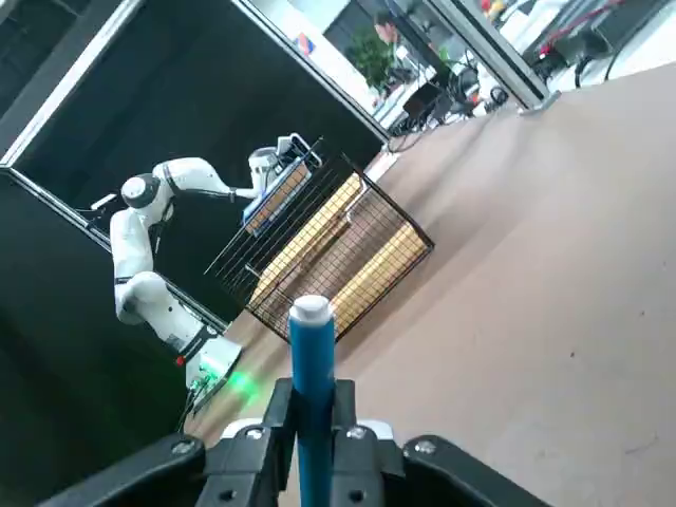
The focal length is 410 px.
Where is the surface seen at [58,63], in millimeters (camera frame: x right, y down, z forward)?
(-1054, -719, 1523)

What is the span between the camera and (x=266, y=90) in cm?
166.8

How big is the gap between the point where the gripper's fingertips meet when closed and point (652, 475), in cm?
20.3

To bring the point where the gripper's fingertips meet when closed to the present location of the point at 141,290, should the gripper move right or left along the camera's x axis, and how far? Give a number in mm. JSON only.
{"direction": "left", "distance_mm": 533}

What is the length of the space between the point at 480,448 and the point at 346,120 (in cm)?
160.0

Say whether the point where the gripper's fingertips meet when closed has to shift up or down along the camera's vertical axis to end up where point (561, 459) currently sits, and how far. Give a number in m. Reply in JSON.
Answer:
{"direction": "down", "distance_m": 0.080}

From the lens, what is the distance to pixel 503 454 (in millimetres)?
303

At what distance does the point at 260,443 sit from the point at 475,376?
12.68 inches

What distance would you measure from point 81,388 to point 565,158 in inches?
46.36

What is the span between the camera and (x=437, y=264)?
0.610 meters

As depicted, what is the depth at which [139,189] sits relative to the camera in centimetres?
115.6

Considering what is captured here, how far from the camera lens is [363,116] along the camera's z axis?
1755mm

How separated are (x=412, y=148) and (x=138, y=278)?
923 mm

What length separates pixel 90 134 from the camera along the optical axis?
1.594 m

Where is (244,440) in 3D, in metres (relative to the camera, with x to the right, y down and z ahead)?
(-0.024, 0.048, 0.105)

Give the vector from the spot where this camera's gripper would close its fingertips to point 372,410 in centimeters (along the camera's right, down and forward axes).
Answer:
(4.7, 12.9, 32.7)

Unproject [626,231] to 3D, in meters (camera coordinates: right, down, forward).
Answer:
(0.252, -0.021, 0.355)

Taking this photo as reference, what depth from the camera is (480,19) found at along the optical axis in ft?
2.176

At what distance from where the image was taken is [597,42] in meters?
0.626

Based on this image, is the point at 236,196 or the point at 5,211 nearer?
the point at 236,196

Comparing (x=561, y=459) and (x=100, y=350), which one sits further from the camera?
(x=100, y=350)

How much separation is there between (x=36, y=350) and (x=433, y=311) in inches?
41.07

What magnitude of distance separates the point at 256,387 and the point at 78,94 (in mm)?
1380

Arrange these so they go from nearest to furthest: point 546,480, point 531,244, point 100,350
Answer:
point 546,480 < point 531,244 < point 100,350

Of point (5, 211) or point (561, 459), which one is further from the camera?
point (5, 211)

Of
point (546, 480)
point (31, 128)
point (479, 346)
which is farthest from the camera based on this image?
point (31, 128)

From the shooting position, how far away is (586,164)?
0.474m
